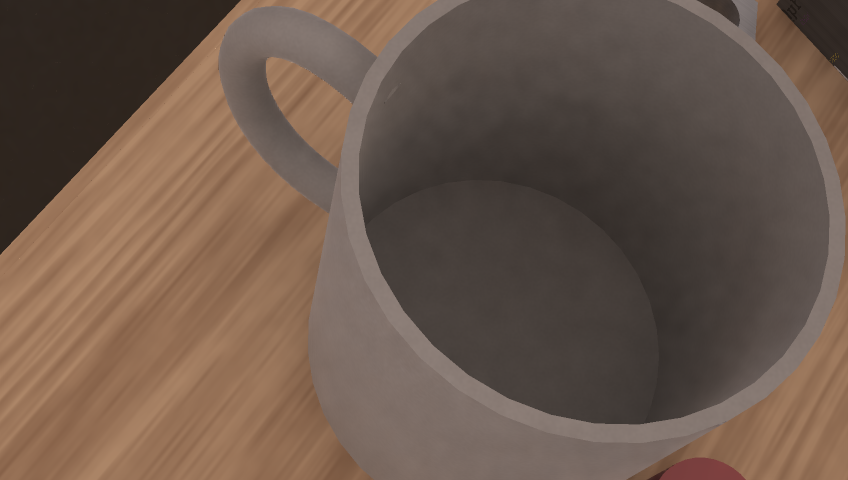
Along the camera's viewing axis, the mug at pixel <549, 230> is 12 inches out.
From the viewpoint of this photo, point <515, 230> is 12 inches away.
In camera coordinates, point <421, 163> has a depth of 11 inches.
Measured from the camera, the closer of point <616, 231> and point <644, 93> is point <644, 93>.
The distance from the camera to point <35, 239> comes out to 11 inches.
The depth of point <785, 5> is 13 inches.
